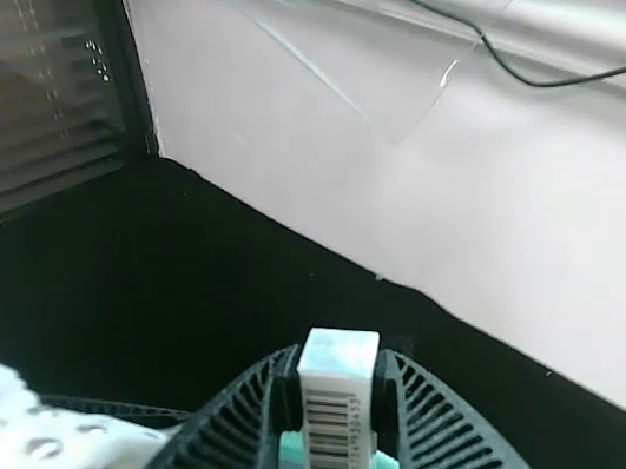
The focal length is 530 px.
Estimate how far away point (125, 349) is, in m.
0.455
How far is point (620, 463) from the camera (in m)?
0.399
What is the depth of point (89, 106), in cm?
60.4
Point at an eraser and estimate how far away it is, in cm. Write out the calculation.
Position in the image: (337, 415)
Edge pixels: (303, 441), (375, 443)
Size in pixels = √((375 - 303)² + (443 - 441)²) = 72 px
Physical size ≈ 1.8 cm
Depth = focal length · physical size / size in pixels = 530 · 1.8 / 72 = 13.2 cm
